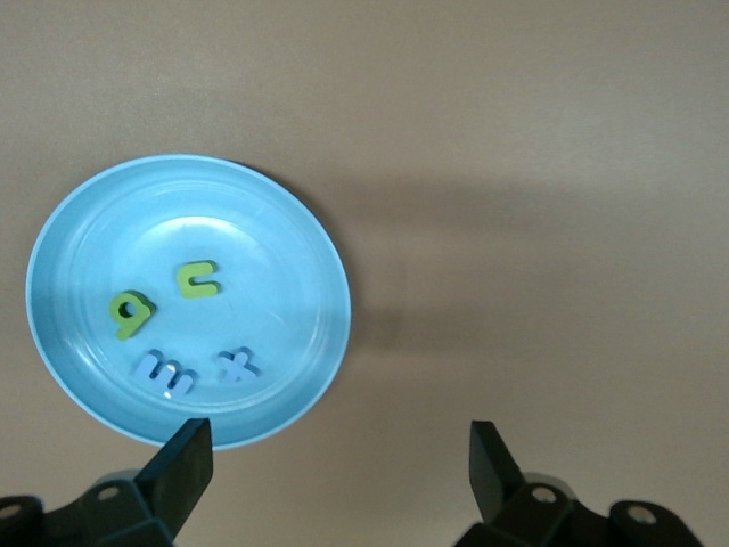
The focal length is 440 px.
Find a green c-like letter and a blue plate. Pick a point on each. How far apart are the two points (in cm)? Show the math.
Green c-like letter: pixel (186, 280), depth: about 28.9 cm
Blue plate: pixel (292, 245), depth: about 29.6 cm
Gap across the image: about 7.3 cm
Depth gap = 29.6 - 28.9 = 0.7 cm
Distance = sqrt(gap across the image^2 + depth gap^2) = sqrt(7.3^2 + 0.7^2) = 7.3 cm
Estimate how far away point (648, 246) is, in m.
0.333
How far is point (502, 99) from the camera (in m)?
0.293
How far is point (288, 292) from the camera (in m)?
0.305
